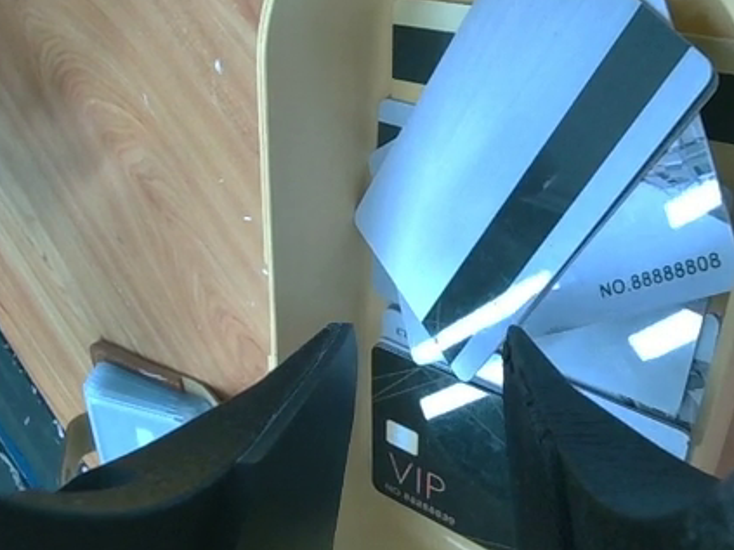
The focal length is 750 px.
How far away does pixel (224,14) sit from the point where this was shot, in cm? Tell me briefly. Around 21.6 centimetres.
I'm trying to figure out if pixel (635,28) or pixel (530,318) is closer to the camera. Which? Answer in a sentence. Pixel (635,28) is the nearer one.
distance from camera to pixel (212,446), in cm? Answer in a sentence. It's 8.7 centimetres away.
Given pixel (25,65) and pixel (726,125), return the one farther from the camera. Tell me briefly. Pixel (25,65), I'd say.
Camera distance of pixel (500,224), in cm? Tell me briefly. 15.5 centimetres or so.
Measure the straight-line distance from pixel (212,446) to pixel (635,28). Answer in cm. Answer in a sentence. It comes to 9.9 centimetres.
